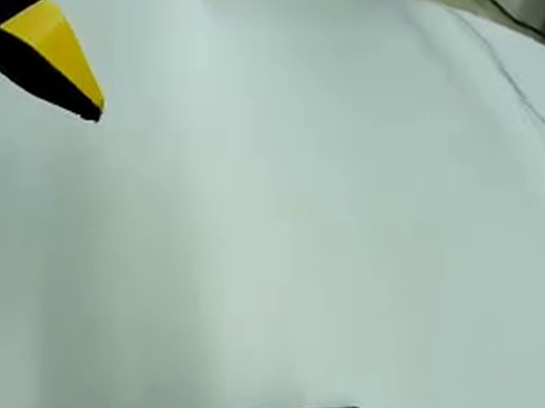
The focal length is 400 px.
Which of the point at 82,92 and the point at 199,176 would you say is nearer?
the point at 82,92

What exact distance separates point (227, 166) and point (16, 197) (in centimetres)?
14.2

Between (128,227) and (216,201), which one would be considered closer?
(128,227)

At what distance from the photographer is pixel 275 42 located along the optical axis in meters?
0.365

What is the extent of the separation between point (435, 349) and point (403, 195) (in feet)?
0.356

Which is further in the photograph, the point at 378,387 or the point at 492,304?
the point at 492,304

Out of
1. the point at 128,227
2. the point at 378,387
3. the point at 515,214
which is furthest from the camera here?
the point at 515,214

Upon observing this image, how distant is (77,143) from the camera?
0.857 feet

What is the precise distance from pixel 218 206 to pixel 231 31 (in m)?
0.210

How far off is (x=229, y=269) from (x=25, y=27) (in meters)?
0.162

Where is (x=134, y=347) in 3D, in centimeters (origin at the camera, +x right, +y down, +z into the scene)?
(-7.0, 7.2, 18.7)

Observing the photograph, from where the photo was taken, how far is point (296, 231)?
0.244 metres

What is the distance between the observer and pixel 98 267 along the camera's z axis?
20.9cm

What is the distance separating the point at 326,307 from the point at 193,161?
0.126 meters

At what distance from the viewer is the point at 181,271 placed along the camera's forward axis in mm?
217

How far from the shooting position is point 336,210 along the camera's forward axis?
0.259 m

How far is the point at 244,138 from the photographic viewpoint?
28.3 centimetres

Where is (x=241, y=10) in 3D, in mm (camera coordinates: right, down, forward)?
(-22, -208, 397)

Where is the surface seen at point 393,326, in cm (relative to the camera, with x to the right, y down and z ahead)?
(7.2, 6.7, 22.0)

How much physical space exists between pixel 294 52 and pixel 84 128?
0.198 metres

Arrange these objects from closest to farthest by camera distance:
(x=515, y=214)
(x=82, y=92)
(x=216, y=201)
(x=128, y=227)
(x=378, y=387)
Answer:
(x=82, y=92) < (x=378, y=387) < (x=128, y=227) < (x=216, y=201) < (x=515, y=214)

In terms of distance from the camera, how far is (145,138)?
27.1 centimetres

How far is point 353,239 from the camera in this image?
0.816 ft
